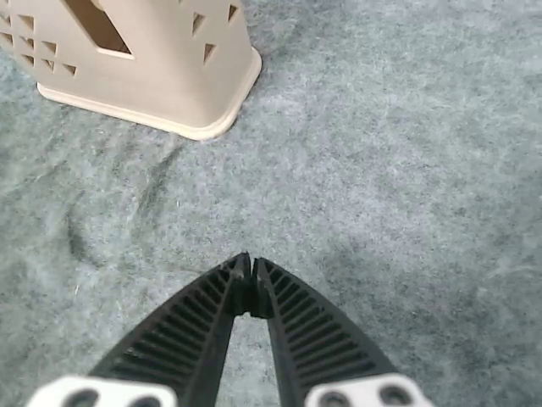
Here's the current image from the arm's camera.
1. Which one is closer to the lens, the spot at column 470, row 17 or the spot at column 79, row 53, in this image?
The spot at column 79, row 53
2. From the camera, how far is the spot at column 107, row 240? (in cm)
19.6 cm
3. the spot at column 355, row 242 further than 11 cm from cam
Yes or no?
Yes
